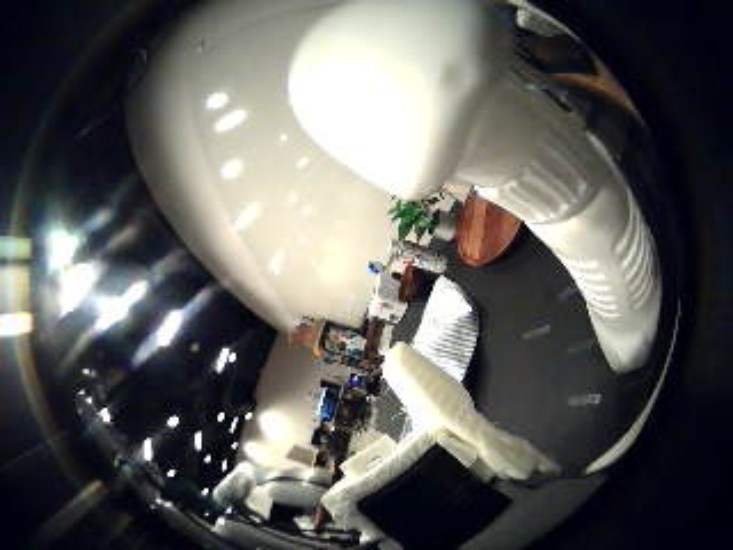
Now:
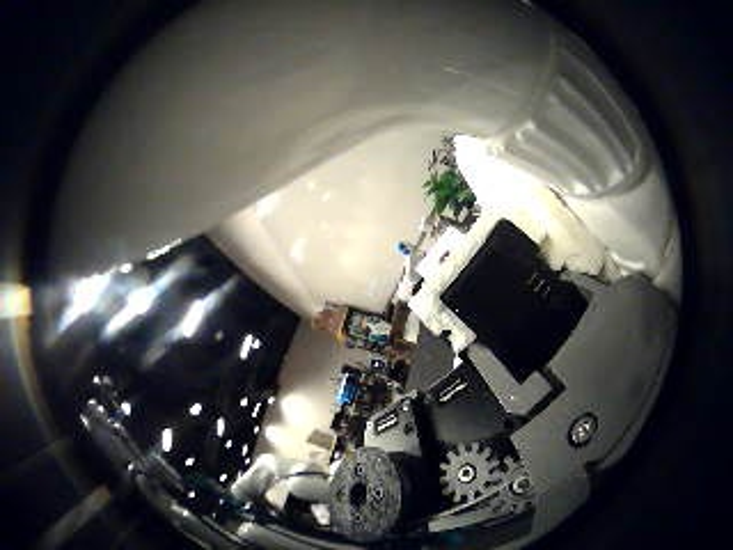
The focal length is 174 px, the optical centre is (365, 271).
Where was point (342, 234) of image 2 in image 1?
[318, 251]
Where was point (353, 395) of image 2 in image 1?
[333, 409]
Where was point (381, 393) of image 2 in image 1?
[360, 407]
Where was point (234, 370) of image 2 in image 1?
[211, 383]
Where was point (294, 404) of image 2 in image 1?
[272, 420]
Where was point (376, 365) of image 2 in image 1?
[355, 379]
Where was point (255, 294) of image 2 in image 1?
[232, 307]
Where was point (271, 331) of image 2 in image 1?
[247, 345]
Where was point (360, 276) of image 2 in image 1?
[336, 291]
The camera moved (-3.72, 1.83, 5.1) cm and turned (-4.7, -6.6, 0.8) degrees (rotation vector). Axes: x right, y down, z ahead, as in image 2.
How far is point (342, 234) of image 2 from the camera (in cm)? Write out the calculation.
Same point in image 1: (318, 251)
Lens distortion: small
With the camera's turn undone = (318, 251) rotated by (4.7, 6.6, -0.8) degrees = (338, 238)
Disparity in x = 338 - 342 = -4 px, too small to triangulate
Estimated depth ≈ 128.8 cm
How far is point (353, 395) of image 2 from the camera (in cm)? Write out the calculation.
Same point in image 1: (333, 409)
Lens distortion: too large to triangulate
Estimated depth ≈ 401.4 cm
